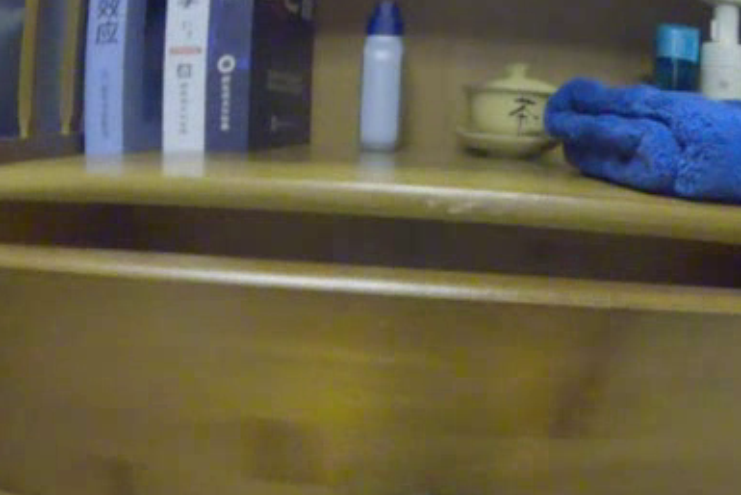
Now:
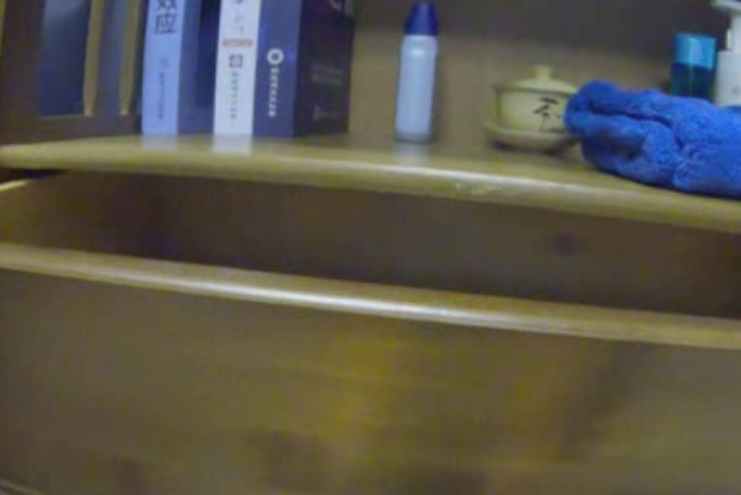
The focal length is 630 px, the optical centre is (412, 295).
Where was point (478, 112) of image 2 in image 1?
[448, 116]
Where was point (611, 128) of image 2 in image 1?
[599, 129]
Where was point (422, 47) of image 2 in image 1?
[386, 48]
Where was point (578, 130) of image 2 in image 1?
[560, 132]
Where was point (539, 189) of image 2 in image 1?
[527, 204]
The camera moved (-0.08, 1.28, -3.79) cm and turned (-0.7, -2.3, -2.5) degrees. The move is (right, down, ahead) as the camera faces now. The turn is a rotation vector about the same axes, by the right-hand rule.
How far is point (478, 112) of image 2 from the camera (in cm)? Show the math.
In image 1: (448, 116)
Lens distortion: too large to triangulate
Estimated depth ≈ 58.3 cm
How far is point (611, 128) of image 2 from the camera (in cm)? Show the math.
In image 1: (599, 129)
Lens distortion: too large to triangulate
Estimated depth ≈ 33.3 cm
